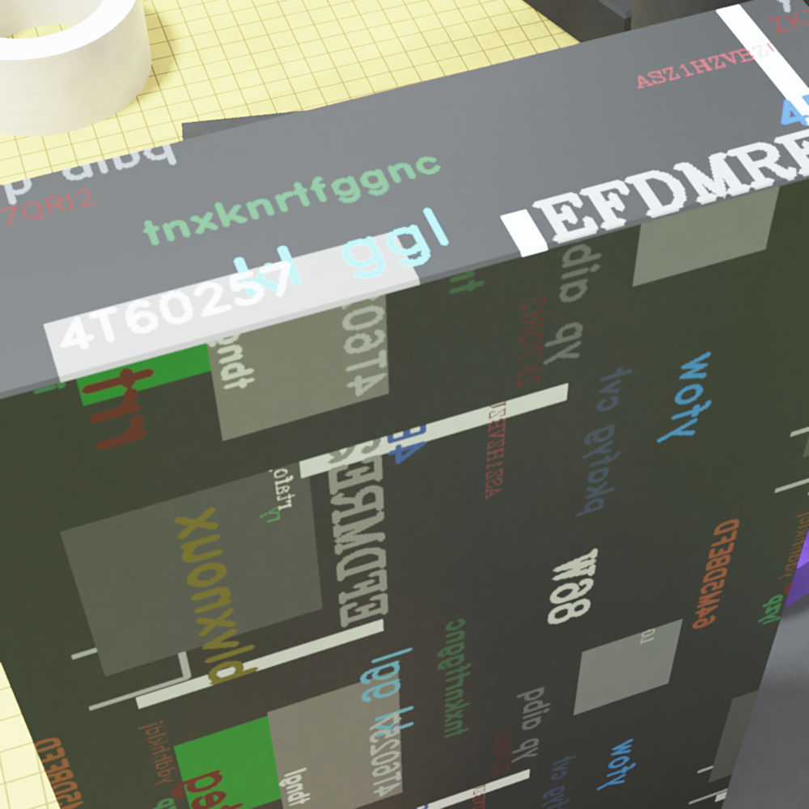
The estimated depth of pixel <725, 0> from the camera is 42.9 centimeters.
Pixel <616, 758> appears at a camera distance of 49.4 centimeters.
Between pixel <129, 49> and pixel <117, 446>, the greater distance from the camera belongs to pixel <129, 49>.
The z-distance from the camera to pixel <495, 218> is 31.1 centimeters.
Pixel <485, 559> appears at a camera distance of 38.2 centimeters.
